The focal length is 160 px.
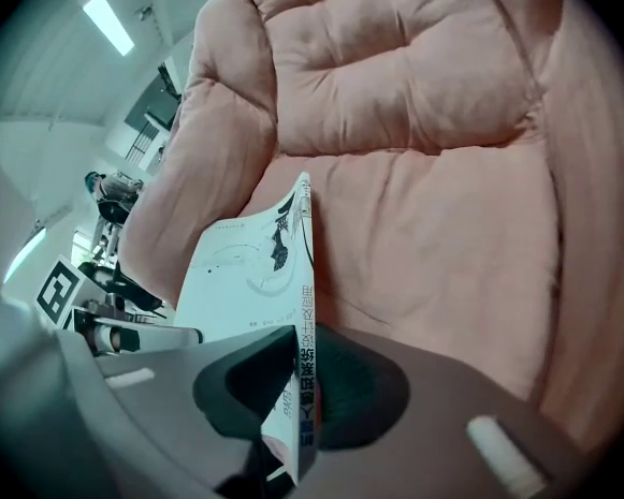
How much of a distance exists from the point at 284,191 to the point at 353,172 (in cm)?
10.3

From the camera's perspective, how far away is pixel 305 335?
9.6 cm

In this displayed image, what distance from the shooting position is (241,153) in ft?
0.745

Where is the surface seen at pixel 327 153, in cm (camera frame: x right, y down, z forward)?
(2.4, -14.8, 23.0)

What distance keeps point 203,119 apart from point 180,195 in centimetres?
13.6

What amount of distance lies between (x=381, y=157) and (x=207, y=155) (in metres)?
0.252

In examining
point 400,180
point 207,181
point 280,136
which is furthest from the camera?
point 280,136

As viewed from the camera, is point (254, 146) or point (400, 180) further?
point (254, 146)

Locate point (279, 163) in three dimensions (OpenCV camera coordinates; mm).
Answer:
(-56, -150, 260)

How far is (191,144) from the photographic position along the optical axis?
0.192 meters

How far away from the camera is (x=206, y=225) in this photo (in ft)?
0.742

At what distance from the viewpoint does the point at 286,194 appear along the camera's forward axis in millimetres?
227

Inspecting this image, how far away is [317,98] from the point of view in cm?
18.2

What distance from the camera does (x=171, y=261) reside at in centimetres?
21.1

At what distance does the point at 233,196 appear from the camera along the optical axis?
23.8cm

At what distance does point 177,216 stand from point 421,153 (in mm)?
340

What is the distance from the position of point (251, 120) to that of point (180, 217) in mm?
200

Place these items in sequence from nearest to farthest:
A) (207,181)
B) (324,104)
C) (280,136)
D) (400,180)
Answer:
1. (400,180)
2. (324,104)
3. (207,181)
4. (280,136)

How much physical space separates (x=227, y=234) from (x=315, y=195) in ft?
0.409

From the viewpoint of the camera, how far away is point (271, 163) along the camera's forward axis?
0.269 meters

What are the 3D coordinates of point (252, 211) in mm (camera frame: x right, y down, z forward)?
(-93, -59, 243)

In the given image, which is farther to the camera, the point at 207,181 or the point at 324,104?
the point at 207,181
